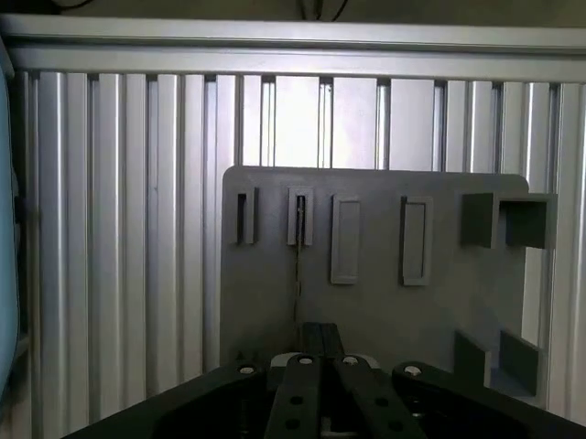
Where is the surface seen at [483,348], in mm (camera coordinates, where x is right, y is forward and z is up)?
(114, 212, -74)

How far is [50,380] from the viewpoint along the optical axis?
0.822 feet

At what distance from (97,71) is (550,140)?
12.61 inches

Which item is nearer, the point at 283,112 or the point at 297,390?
the point at 297,390

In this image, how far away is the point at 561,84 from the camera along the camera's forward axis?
0.818 ft

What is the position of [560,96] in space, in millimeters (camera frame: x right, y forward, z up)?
(188, 250, 89)

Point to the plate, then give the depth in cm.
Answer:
(394, 312), 24.3 cm

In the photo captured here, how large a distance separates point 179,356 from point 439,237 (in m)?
0.197

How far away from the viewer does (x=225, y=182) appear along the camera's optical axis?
24.2 centimetres

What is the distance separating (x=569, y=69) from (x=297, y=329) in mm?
261

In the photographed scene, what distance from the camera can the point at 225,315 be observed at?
0.243m

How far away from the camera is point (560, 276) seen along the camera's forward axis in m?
0.253

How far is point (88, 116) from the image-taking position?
24.7 cm

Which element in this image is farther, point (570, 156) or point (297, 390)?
point (570, 156)

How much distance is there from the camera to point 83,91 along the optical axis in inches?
9.66

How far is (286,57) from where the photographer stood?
24.6 centimetres

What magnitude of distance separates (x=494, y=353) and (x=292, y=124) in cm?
21.1

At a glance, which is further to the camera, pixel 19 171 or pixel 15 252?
pixel 19 171
